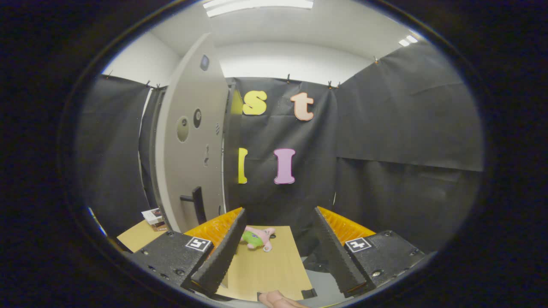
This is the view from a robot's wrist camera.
So how far away from us is point (363, 147) in this picture?
=> roughly 79 cm
So how far away from us is point (276, 165) in this picture?
=> roughly 112 cm
So how far away from us is point (286, 211) in this picture?
=> roughly 114 cm
So how far away from us is point (276, 96) in this picture?
=> roughly 110 cm
So how far away from us is point (242, 62) in this picture?
=> roughly 119 cm
